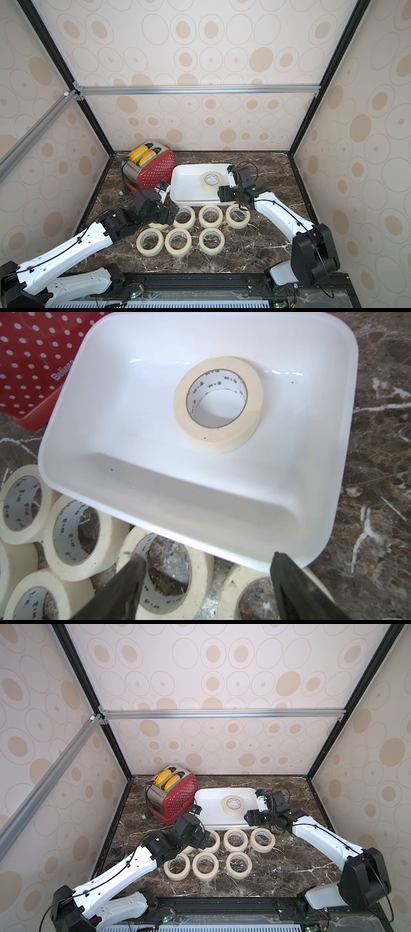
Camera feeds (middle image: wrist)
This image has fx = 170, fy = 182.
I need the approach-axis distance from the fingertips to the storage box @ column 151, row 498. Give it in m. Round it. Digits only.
0.14
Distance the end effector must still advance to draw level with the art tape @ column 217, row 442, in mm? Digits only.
135
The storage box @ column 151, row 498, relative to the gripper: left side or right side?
left
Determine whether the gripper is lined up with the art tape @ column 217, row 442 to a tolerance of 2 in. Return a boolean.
True
